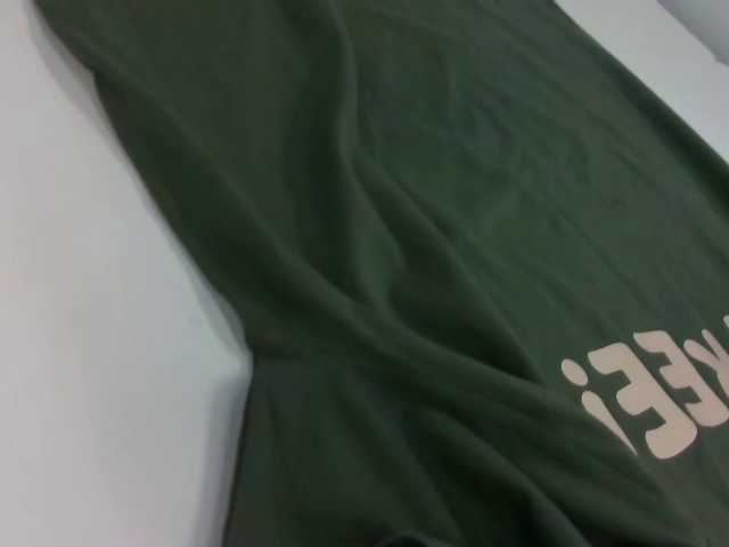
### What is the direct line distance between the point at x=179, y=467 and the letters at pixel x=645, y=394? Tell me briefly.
21.4 cm or so.

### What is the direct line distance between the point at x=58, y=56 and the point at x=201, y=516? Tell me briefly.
19.9 cm or so.

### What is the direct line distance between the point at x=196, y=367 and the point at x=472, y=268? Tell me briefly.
14.0 cm or so.

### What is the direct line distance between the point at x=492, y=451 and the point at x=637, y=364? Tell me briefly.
12.6 cm or so.

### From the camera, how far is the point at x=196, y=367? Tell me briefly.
Depth: 21.8 cm.

